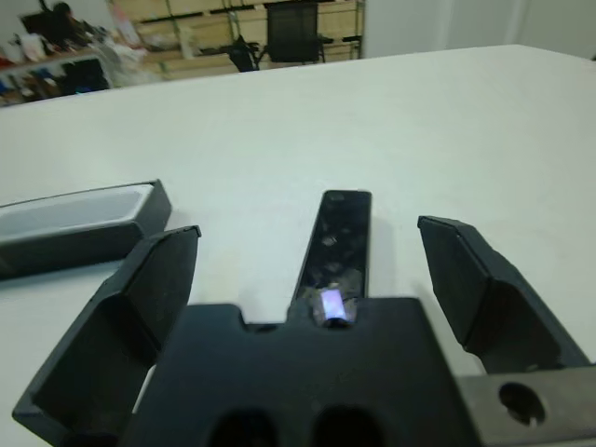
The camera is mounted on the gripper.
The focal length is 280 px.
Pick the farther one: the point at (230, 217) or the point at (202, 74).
the point at (202, 74)
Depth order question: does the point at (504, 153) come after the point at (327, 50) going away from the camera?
no
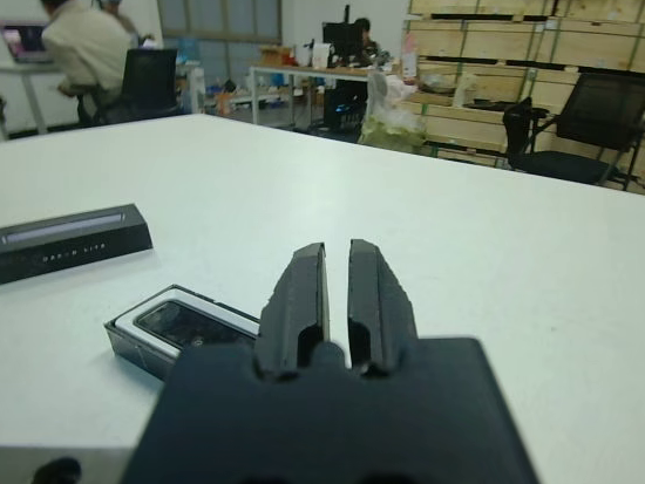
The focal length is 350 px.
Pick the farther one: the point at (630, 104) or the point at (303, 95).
the point at (303, 95)
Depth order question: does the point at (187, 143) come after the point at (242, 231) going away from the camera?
yes
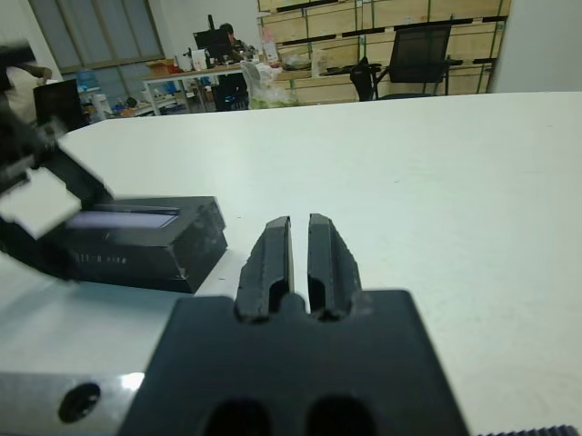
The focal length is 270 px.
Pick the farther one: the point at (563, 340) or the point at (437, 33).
the point at (437, 33)
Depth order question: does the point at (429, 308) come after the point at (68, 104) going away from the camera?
no
